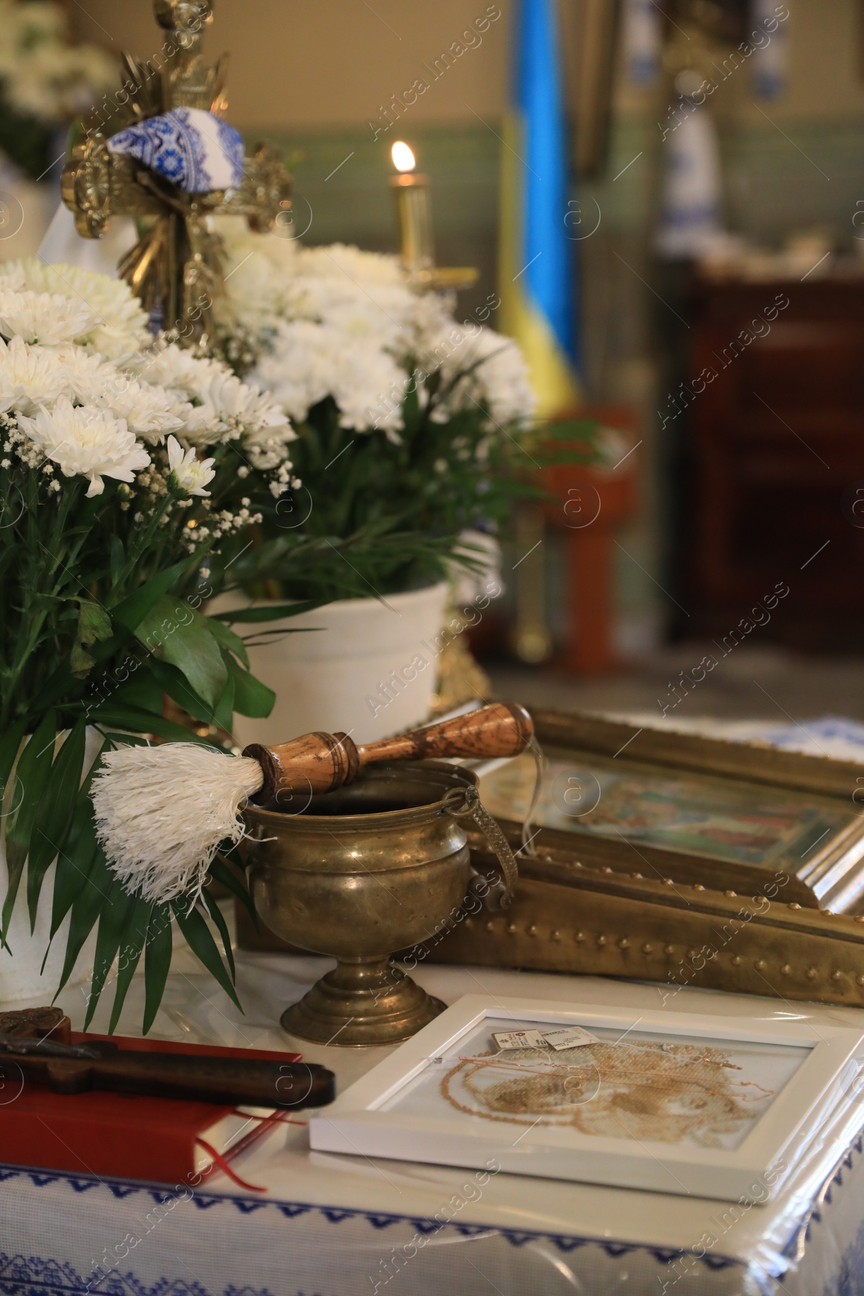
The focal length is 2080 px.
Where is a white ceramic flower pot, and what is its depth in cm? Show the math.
Position in the image: (348, 668)
Edge pixels: (236, 717), (438, 636)
Apparent size = sqrt((438 - 236)^2 + (717 - 636)^2) = 218 px
True size ≈ 18.7 cm
Distance = focal length * true size / apparent size = 2080 * 18.7 / 218 = 178.4 cm
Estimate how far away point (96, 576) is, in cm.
150.3
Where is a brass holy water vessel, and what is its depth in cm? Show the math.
Position in the image: (364, 891)
Edge pixels: (330, 1044), (395, 763)
Apparent size = sqrt((395 - 330)^2 + (1044 - 763)^2) = 288 px
True size ≈ 20.2 cm
Distance = focal length * true size / apparent size = 2080 * 20.2 / 288 = 145.9 cm
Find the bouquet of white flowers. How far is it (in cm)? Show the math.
Position in the image: (371, 418)
Edge pixels: (277, 228), (427, 584)
Apparent size = sqrt((427 - 277)^2 + (584 - 228)^2) = 386 px
True size ≈ 34.3 cm
Distance = focal length * true size / apparent size = 2080 * 34.3 / 386 = 184.8 cm
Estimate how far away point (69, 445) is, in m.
1.411
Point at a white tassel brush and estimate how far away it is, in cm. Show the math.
Position in the image: (215, 788)
Edge pixels: (99, 835), (526, 714)
Apparent size = sqrt((526 - 99)^2 + (835 - 714)^2) = 444 px
True size ≈ 30.4 cm
Distance = focal length * true size / apparent size = 2080 * 30.4 / 444 = 142.4 cm
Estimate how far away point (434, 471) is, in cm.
189.6
